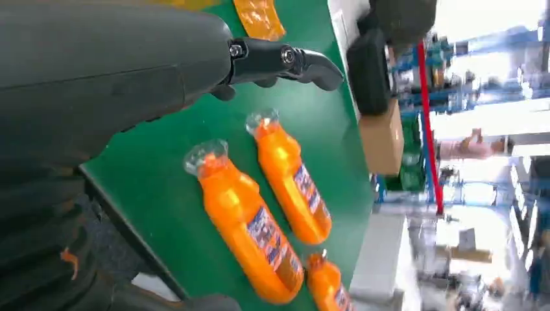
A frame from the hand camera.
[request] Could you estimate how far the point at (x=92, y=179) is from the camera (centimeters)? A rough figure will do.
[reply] 27 cm.
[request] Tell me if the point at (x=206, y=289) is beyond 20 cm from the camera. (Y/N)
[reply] Y.
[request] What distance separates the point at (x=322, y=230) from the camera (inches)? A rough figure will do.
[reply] 22 in.
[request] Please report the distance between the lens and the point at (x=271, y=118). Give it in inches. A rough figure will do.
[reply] 18 in.
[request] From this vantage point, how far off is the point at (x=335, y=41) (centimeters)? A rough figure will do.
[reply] 89 cm.
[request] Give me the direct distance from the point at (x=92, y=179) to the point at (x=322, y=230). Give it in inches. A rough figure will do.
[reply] 16 in.
